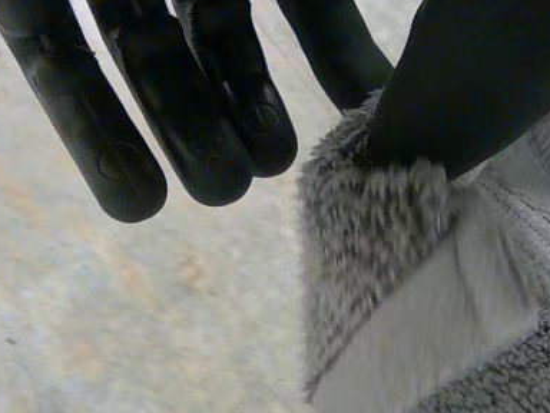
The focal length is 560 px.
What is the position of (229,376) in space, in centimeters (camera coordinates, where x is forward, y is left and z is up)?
(61.6, 5.0, -18.7)

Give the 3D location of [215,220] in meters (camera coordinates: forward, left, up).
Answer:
(0.637, 0.067, -0.016)

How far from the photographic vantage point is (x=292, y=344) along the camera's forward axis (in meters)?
0.628

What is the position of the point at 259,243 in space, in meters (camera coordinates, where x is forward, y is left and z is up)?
(0.639, 0.017, -0.042)

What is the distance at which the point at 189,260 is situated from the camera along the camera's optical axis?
0.629 meters

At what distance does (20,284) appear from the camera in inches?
23.98

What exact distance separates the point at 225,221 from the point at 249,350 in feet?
0.479

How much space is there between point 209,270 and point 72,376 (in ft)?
0.605

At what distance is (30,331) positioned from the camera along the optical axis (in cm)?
60.3

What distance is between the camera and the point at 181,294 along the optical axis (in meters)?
0.623

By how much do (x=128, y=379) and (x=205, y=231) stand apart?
0.180 m

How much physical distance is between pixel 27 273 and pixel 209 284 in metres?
0.197

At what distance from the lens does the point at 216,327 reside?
622 millimetres

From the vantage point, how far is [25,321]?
604 millimetres

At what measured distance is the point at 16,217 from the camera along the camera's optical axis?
0.618m

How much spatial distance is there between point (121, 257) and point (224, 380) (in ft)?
0.580

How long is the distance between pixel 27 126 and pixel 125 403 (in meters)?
0.324

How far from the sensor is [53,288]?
2.006ft
